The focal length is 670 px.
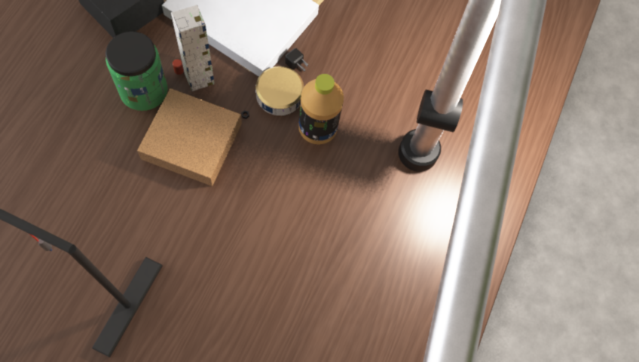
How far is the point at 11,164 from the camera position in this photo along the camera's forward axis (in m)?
1.133

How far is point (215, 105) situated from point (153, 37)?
20.5cm

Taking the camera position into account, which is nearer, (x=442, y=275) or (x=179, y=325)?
(x=442, y=275)

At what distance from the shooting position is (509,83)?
58.7 cm

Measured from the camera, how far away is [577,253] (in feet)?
6.798

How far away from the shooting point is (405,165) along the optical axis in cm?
117.5

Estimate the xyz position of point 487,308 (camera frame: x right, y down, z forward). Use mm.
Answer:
(276, 209, 1100)

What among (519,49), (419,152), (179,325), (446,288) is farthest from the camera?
(419,152)

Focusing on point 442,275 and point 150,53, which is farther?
point 150,53

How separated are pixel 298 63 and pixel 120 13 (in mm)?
322

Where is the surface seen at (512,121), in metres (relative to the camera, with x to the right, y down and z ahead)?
(0.166, -0.051, 0.581)

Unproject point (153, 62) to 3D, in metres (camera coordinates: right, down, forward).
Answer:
(-0.269, -0.192, 1.086)

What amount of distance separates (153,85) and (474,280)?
74.3cm

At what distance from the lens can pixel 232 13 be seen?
4.057ft

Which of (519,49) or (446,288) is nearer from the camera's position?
(446,288)

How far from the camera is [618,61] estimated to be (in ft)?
7.685

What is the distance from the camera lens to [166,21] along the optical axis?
1.258m

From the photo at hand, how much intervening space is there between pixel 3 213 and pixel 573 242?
175.8cm

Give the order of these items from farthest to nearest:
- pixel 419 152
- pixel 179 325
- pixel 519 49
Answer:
pixel 419 152 > pixel 179 325 > pixel 519 49

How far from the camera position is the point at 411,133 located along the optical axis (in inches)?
45.99

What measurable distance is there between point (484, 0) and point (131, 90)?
23.29 inches

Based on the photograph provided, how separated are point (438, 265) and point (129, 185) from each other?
1.758 ft

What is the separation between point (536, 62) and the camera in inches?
50.47
